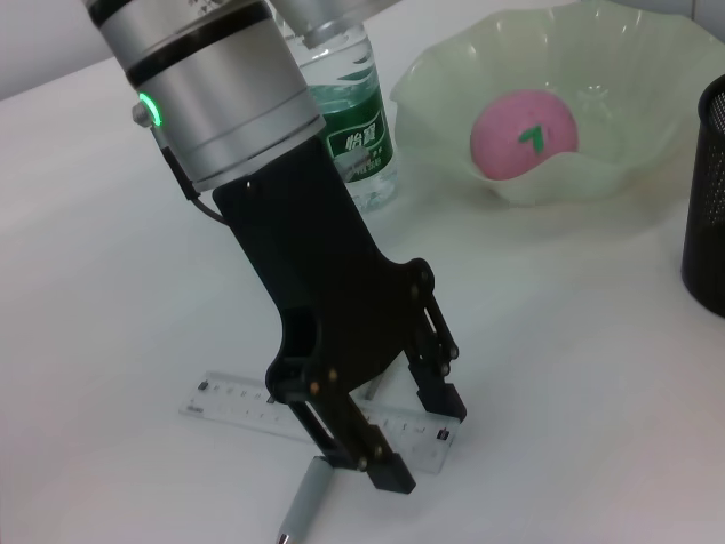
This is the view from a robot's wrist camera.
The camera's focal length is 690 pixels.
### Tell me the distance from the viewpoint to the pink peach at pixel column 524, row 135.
427 millimeters.

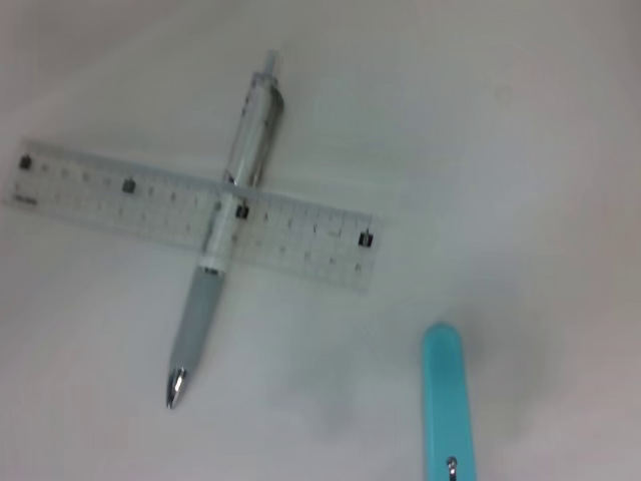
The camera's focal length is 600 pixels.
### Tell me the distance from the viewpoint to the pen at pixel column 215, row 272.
236 millimeters.

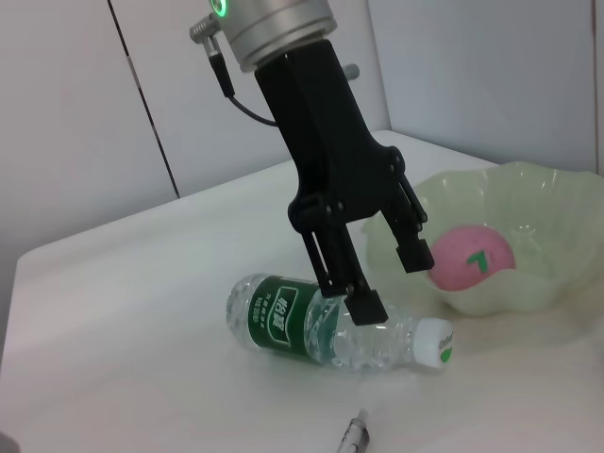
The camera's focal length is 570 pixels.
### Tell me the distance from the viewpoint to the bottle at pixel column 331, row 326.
405 millimeters.

